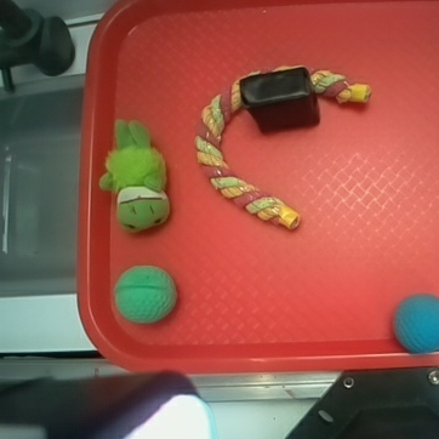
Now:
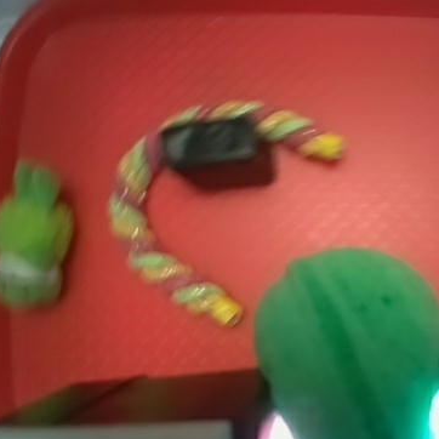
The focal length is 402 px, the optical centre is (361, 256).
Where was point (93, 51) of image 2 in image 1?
[173, 35]
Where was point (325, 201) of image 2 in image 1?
[357, 136]
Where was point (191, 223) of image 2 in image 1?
[256, 157]
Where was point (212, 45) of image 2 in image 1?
[266, 27]
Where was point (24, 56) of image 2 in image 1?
[116, 39]
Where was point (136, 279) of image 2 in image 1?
[219, 197]
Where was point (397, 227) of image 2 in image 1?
[412, 153]
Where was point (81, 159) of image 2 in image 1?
[169, 114]
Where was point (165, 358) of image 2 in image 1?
[241, 259]
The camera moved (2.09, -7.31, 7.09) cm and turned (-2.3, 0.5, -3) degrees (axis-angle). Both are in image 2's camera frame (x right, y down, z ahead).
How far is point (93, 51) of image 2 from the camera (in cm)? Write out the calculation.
In image 1: (173, 35)
Lens distortion: too large to triangulate
Estimated depth ~ 23.4 cm
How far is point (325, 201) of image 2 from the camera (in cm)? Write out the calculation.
In image 1: (357, 136)
Lens distortion: small
Corrected for the turn = (357, 136) rotated by (2.3, -0.5, 3) degrees = (360, 118)
Parallax in y = 118 - 201 = -83 px
Pixels from centre = 118 - 256 = -138 px
Depth = (focal length * move down - pixels from centre * move ahead) / parallax = (402 * (-7.31) - (-138) * 7.09) / (-83) = (-2938.62 - (-978.42)) / (-83) = -1960.2 / (-83) = 23.6 cm
